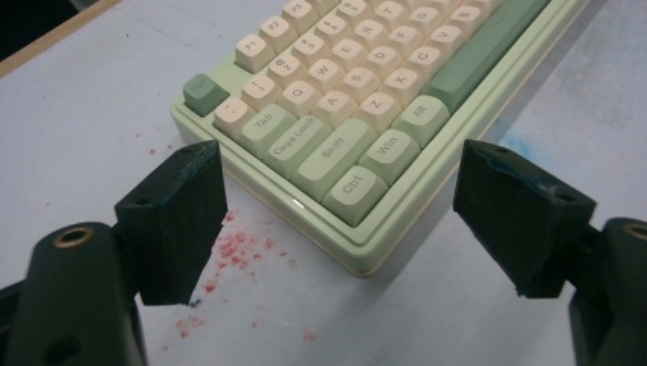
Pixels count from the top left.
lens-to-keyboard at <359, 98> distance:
16.0 centimetres.
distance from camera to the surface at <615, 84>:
16.5 centimetres.
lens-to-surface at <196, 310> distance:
14.8 centimetres.
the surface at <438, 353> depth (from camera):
12.0 centimetres.
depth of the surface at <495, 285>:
12.8 centimetres.
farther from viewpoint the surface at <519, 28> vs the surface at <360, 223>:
The surface at <519, 28>.
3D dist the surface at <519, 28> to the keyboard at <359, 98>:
9.1 centimetres.
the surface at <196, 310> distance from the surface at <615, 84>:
23.0 centimetres.
